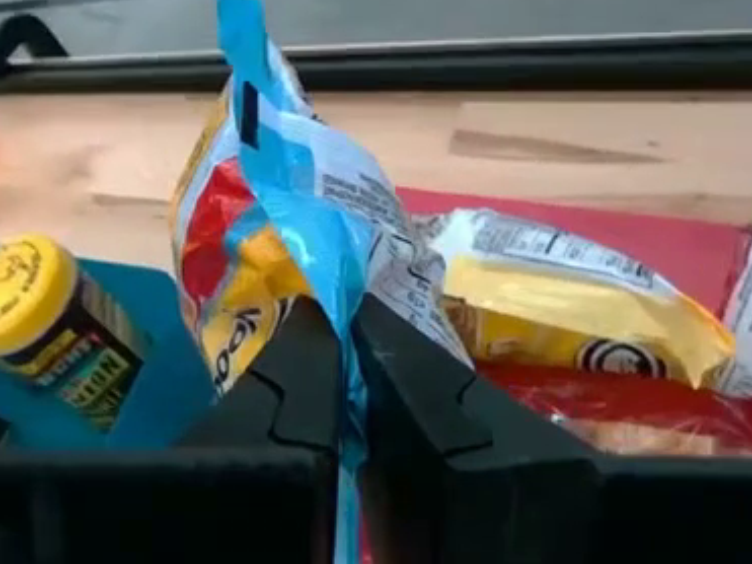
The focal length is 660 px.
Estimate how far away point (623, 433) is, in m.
0.157
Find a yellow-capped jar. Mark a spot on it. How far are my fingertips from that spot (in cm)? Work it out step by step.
Where the fingertips would meet: at (348, 320), depth ~ 10.9 cm
Yellow-capped jar: at (35, 315), depth ~ 24.4 cm
Ahead = object depth - fingertip depth = 24.4 - 10.9 = 13.5 cm
Right of the fingertips ~ -10.3 cm
Down from the fingertips ~ 2.1 cm
Total distance = sqrt(ahead**2 + right**2 + down**2) = sqrt(13.5**2 + (-10.3)**2 + 2.1**2) = 17.1 cm
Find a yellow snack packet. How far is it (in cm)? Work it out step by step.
Position in the image: (554, 303)
Edge pixels: (569, 366), (584, 239)
Size in the image = sqrt((584 - 569)**2 + (366 - 239)**2) = 128 px
Actual size ~ 3.4 cm
Depth = focal length * actual size / size in the image = 660 * 3.4 / 128 = 17.5 cm
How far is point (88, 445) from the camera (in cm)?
32.8
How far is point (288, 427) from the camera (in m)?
0.063
